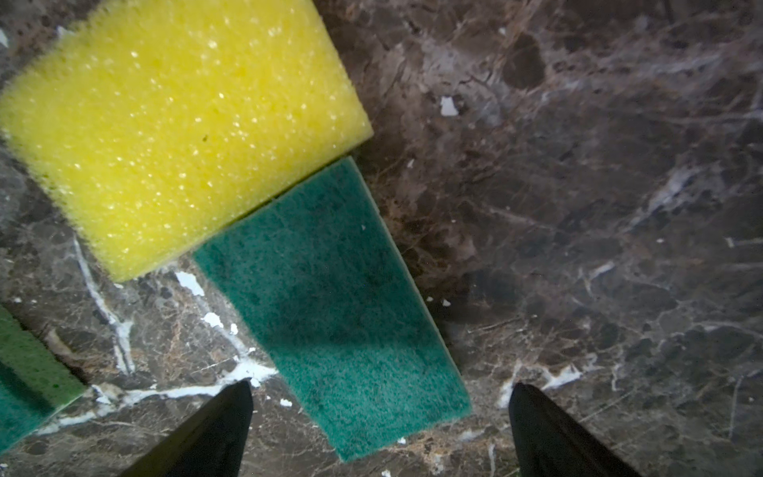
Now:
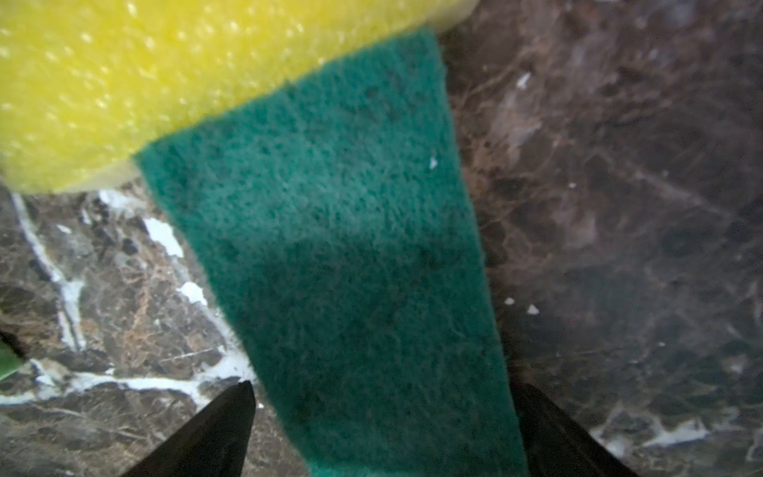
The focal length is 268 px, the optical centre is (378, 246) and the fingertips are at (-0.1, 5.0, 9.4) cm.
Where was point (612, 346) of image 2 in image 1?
[503, 321]
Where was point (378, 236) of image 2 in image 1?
[340, 273]
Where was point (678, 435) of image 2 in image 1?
[562, 378]
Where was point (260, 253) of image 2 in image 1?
[273, 296]
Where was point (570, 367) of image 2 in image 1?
[479, 339]
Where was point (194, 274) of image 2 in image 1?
[212, 306]
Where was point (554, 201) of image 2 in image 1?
[444, 231]
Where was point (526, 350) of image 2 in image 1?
[447, 331]
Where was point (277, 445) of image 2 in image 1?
[283, 427]
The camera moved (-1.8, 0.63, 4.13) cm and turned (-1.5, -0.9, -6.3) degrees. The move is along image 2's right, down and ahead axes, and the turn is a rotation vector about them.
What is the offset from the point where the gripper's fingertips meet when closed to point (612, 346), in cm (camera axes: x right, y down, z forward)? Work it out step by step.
Match in image 1: (503, 321)
Lens distortion: small
Without the rotation = (503, 321) rotated by (1.5, 0.9, 6.3) degrees = (499, 327)
Shift in x = 499 - 612 = -113 px
Pixels from centre = 499 - 378 = 121 px
Depth = (focal length × move right - pixels from centre × move ahead) / shift = (268 × (-1.8) - 121 × 4.13) / (-113) = (-482.4 - 499.73) / (-113) = -982.13 / (-113) = 8.7 cm
Right of the camera ≈ 7.6 cm
Down from the camera ≈ 3.0 cm
Offset = (right, down, depth) - fingertips = (7.6, 3.0, 8.7) - (-0.1, 5.0, 9.4) = (7.7, -2.0, -0.7) cm
Is that point where the fingertips would close? no
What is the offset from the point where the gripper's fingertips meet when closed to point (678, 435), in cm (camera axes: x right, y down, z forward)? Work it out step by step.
Match in image 1: (562, 378)
Lens distortion: small
Without the rotation = (562, 378) rotated by (1.5, 0.9, 6.3) degrees = (550, 390)
Shift in x = 550 - 678 = -128 px
Pixels from centre = 550 - 378 = 172 px
Depth = (focal length × move right - pixels from centre × move ahead) / shift = (268 × (-1.8) - 172 × 4.13) / (-128) = (-482.4 - 710.36) / (-128) = -1192.76 / (-128) = 9.3 cm
Right of the camera ≈ 10.5 cm
Down from the camera ≈ 6.1 cm
Offset = (right, down, depth) - fingertips = (10.5, 6.1, 9.3) - (-0.1, 5.0, 9.4) = (10.6, 1.1, -0.1) cm
Is that point where the fingertips would close? no
